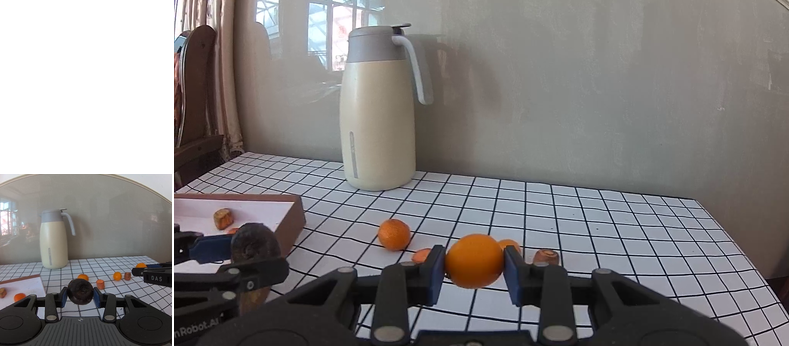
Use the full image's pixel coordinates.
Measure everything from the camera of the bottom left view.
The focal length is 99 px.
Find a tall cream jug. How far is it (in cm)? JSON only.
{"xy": [53, 239], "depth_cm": 40.0}
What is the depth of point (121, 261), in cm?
52.7
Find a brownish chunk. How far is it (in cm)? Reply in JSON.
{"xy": [127, 276], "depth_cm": 35.1}
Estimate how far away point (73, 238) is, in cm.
54.7
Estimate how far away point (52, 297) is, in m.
0.091
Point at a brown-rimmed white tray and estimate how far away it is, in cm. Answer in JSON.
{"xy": [28, 285], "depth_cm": 30.4}
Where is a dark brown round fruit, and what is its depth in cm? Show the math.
Position in the image: (80, 288)
Edge pixels: (80, 278), (80, 304)
Apparent span = 304 − 278 = 26 px
Actual span ≈ 3.8 cm
Distance = focal length × actual span ÷ apparent span = 99 × 3.8 ÷ 26 = 14.5 cm
